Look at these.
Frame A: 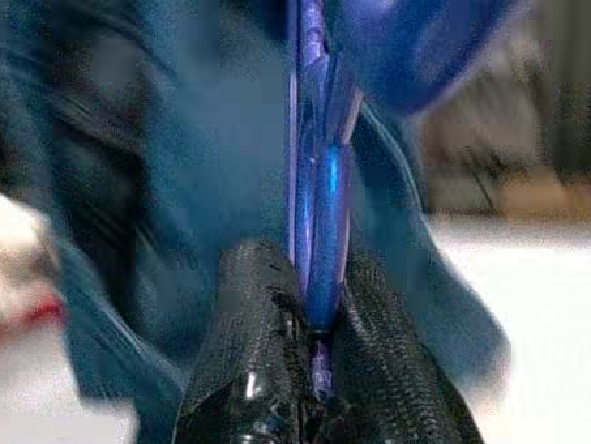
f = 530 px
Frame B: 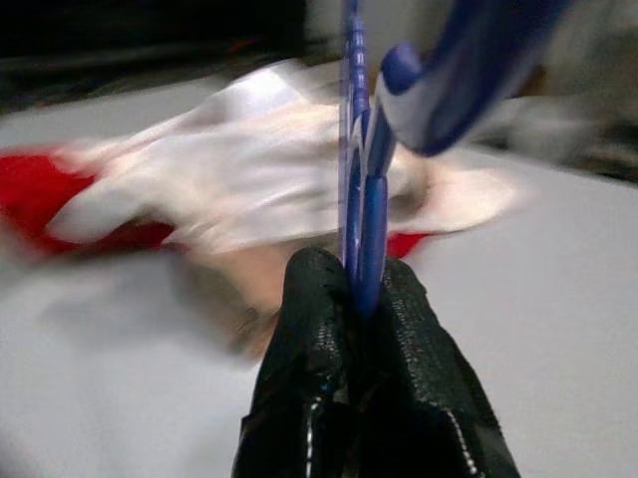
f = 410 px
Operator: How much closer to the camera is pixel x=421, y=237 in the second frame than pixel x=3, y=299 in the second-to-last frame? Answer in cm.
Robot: 14.4cm
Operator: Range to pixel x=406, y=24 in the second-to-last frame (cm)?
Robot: approx. 5.6cm
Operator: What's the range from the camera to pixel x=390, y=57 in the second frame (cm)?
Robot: approx. 6.2cm
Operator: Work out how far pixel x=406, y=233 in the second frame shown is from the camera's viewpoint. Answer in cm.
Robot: approx. 37.0cm
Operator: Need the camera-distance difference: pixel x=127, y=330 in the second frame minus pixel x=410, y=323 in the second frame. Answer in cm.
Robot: approx. 19.9cm
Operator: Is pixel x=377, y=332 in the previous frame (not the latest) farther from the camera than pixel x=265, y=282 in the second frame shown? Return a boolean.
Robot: false
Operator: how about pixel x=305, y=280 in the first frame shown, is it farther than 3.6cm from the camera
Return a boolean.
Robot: true
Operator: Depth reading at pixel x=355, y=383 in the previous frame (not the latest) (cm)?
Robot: approx. 6.3cm
